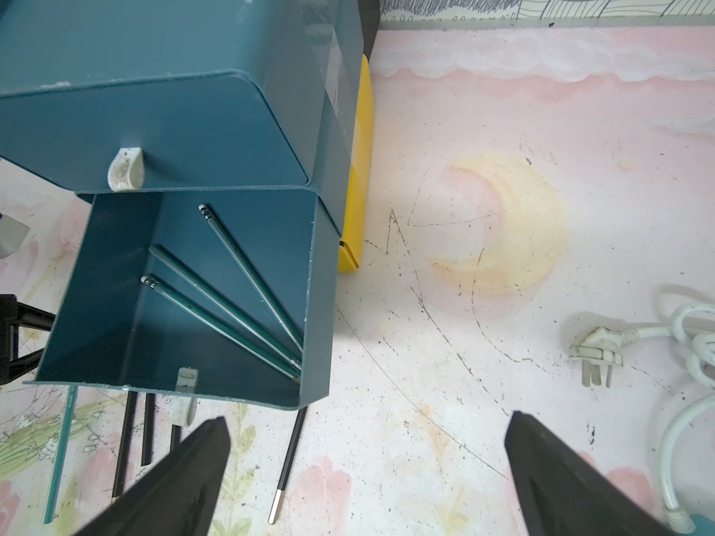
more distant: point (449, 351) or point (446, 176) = Point (446, 176).
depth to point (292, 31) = 14 cm.
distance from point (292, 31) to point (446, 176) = 24 cm.
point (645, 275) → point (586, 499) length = 30 cm.
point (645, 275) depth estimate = 27 cm.
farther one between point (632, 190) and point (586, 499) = Point (632, 190).
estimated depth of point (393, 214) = 34 cm.
